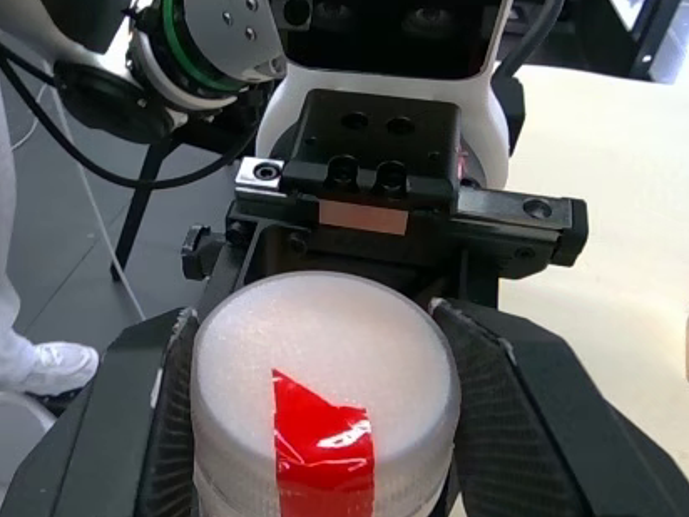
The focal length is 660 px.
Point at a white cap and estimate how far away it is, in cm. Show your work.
Location: (326, 382)
Endpoints: (193, 416), (457, 416)
Span in the image = 457 - 193 = 264 px
Physical span ≈ 3.3 cm
Distance = focal length * physical span / span in the image = 660 * 3.3 / 264 = 8.2 cm
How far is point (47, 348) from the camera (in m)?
1.136
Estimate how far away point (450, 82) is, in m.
0.133
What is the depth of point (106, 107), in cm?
32.7
